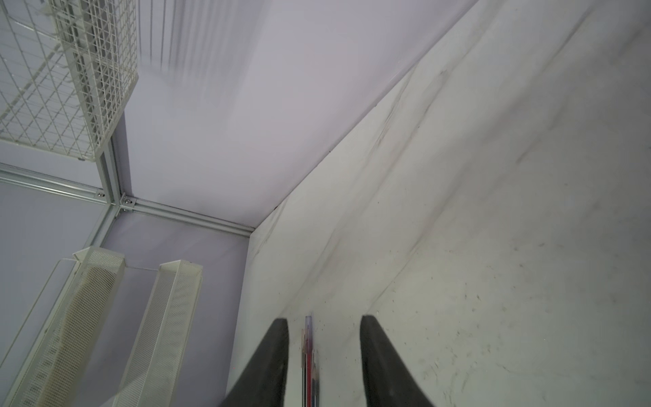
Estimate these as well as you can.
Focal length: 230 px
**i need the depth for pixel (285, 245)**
52.6 centimetres

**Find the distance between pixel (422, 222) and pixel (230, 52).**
34.8 centimetres

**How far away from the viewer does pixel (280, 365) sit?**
7.9 centimetres

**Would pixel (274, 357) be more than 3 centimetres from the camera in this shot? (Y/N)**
Y

